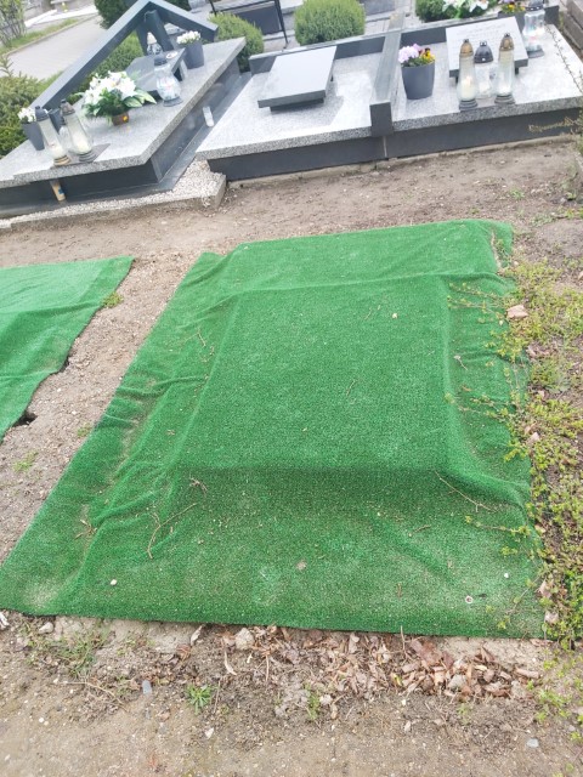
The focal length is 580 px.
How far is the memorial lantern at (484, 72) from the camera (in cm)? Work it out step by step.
Opposite edges: (484, 40), (484, 98)
Real size: about 33.7 cm
Apparent size = 98 - 40 = 58 px
Depth = focal length * real size / apparent size = 580 * 33.7 / 58 = 337.0 cm
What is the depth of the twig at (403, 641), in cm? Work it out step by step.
Opposite edges: (402, 626), (404, 654)
Real size: about 6.6 cm
Apparent size = sqrt((404 - 402)^2 + (654 - 626)^2) = 28 px
Depth = focal length * real size / apparent size = 580 * 6.6 / 28 = 136.7 cm
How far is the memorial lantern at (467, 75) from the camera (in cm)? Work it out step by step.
Opposite edges: (467, 39), (467, 110)
Real size: about 40.5 cm
Apparent size = 110 - 39 = 71 px
Depth = focal length * real size / apparent size = 580 * 40.5 / 71 = 330.8 cm
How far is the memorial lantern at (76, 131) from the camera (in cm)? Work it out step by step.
Opposite edges: (68, 102), (85, 161)
Real size: about 37.8 cm
Apparent size = sqrt((85 - 68)^2 + (161 - 102)^2) = 61 px
Depth = focal length * real size / apparent size = 580 * 37.8 / 61 = 359.4 cm
